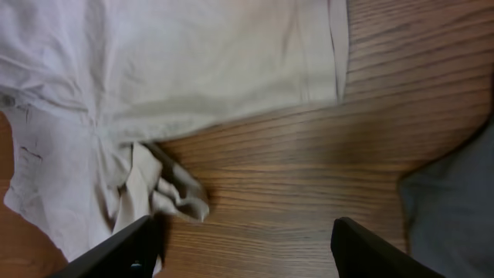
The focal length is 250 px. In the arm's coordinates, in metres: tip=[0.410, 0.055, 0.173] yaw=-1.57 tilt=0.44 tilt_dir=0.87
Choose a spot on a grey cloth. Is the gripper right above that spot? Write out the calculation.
Grey cloth: at (446, 191)
Where the gripper would land: (303, 146)
Offset right in the picture ≈ 0.121 m
Offset up in the picture ≈ -0.026 m
Picture right, in the arm's axes = (cos(yaw), sin(yaw)) = (cos(-1.57), sin(-1.57)) = (0.001, -1.000)
Picture up, in the arm's axes = (-sin(yaw), cos(yaw)) = (1.000, 0.001)
Move = offset right * picture right + offset up * picture up = 0.121 * (0.001, -1.000) + (-0.026) * (1.000, 0.001) = (-0.026, -0.121) m
Goal = tip + move = (0.410, 0.055) + (-0.026, -0.121) = (0.384, -0.066) m
Distance to move = sqrt((-0.026)^2 + (-0.121)^2) = 0.124 m
Lined up (within 0.02 m)? 0.124 >= 0.02, so no
